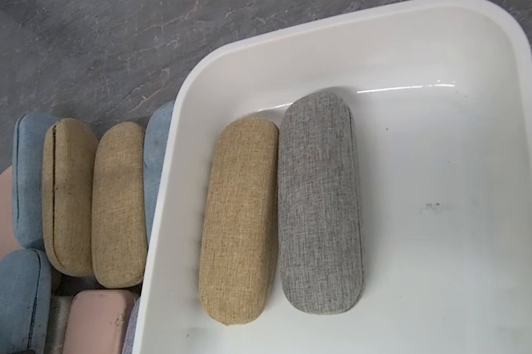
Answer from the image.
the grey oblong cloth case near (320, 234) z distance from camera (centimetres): 25.7
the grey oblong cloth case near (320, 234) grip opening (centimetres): 5.9
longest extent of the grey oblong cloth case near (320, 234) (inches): 6.2
